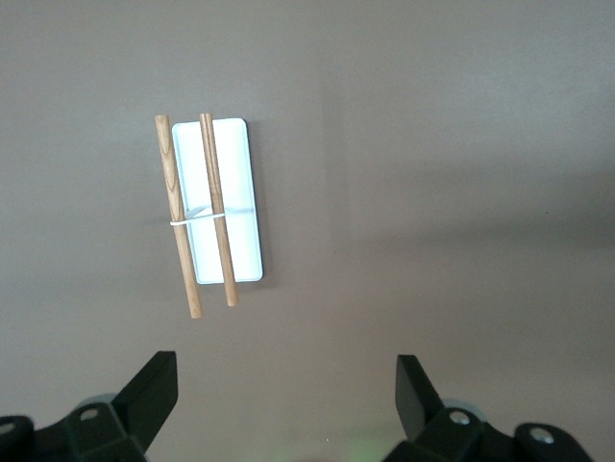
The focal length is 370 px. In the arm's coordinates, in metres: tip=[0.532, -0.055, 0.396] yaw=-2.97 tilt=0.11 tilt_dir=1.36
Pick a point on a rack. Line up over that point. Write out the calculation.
Rack: pixel (213, 207)
Spot straight below the gripper: (314, 225)
Gap right in the picture ≈ -0.117 m
Gap up in the picture ≈ 0.043 m
Picture right, in the arm's axes = (cos(yaw), sin(yaw)) = (cos(-2.97), sin(-2.97)) = (-0.985, -0.171)
Picture up, in the arm's axes = (-sin(yaw), cos(yaw)) = (0.171, -0.985)
Move = gap right × picture right + gap up × picture up = -0.117 × (-0.985, -0.171) + 0.043 × (0.171, -0.985) = (0.123, -0.022) m
Target = tip + move = (0.532, -0.055) + (0.123, -0.022) = (0.655, -0.077) m
Distance to move = √(0.123² + (-0.022)²) = 0.125 m
Lined up before the move (within 0.02 m)? 0.125 ≥ 0.02, so no
